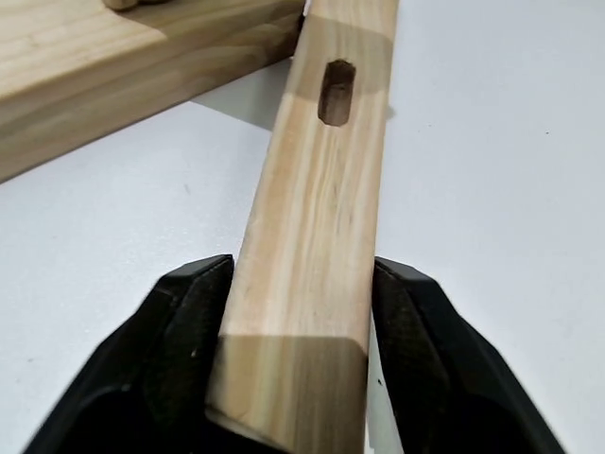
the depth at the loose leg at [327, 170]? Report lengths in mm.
100 mm

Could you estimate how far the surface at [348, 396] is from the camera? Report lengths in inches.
2.9 in

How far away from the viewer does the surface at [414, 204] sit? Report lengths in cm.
12.9 cm

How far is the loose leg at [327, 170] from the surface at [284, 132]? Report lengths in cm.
2.2 cm

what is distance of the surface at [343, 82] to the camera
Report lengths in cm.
12.3 cm

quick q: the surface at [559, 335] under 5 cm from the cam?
no

